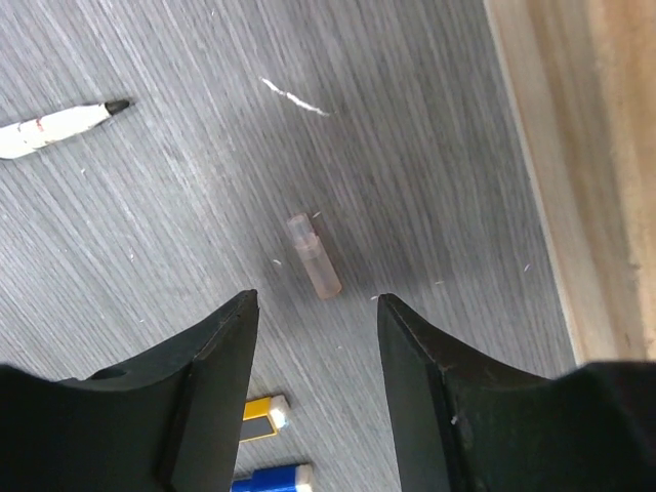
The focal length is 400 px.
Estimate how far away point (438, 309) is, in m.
0.169
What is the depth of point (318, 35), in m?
0.128
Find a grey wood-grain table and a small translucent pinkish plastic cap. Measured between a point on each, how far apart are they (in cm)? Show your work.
Grey wood-grain table: pixel (154, 205), depth ~ 14.9 cm
Small translucent pinkish plastic cap: pixel (314, 269), depth ~ 16.0 cm
Difference in the image plane ~ 6.4 cm
Depth difference = 16.0 - 14.9 = 1.1 cm
Total distance = sqrt(difference in the image plane**2 + depth difference**2) = sqrt(6.4**2 + 1.1**2) = 6.5 cm
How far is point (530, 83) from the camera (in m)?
0.120
